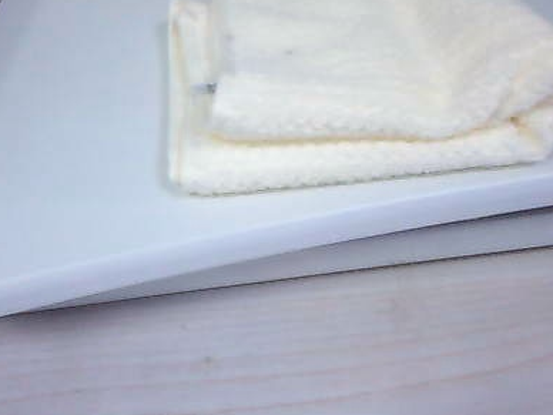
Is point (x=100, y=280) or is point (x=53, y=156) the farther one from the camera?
Point (x=53, y=156) is more distant.
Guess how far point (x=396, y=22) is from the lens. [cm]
The camera is 31.0 cm from point (x=396, y=22).
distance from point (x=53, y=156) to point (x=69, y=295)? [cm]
~8.0 cm
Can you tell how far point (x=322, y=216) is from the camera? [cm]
Around 25.6 cm.
